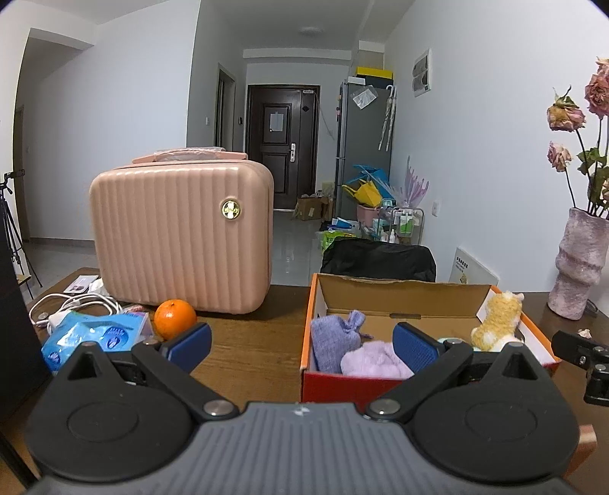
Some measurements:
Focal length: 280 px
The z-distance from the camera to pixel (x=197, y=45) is 2.06 m.
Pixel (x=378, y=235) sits 2.30 m from the camera.
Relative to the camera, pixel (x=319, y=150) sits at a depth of 4.50 m.
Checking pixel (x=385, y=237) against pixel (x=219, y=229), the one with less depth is pixel (x=219, y=229).
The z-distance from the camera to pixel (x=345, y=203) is 2.98 m.
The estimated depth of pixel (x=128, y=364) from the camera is 0.08 m.
